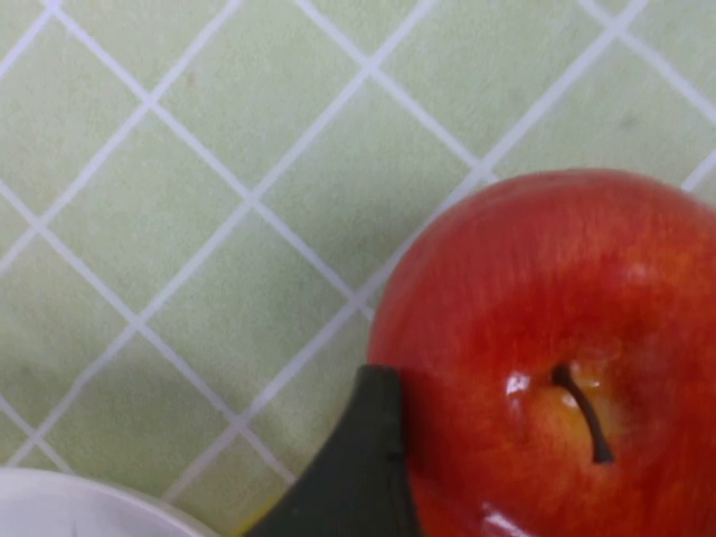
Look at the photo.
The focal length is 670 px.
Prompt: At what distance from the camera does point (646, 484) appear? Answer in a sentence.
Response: Point (646, 484) has a depth from the camera of 10.0 centimetres.

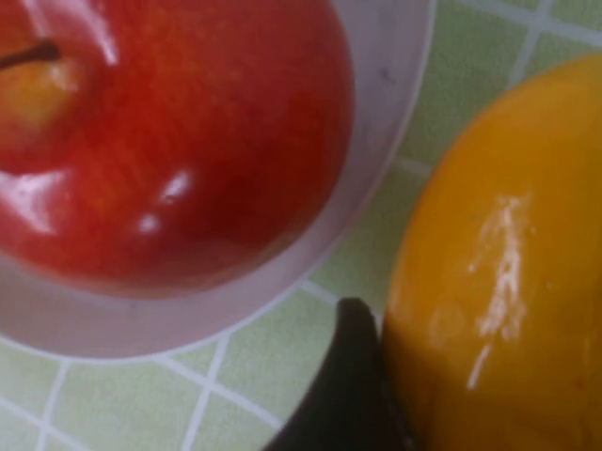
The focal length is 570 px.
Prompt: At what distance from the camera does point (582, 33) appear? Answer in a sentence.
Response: Point (582, 33) has a depth from the camera of 15.7 centimetres.

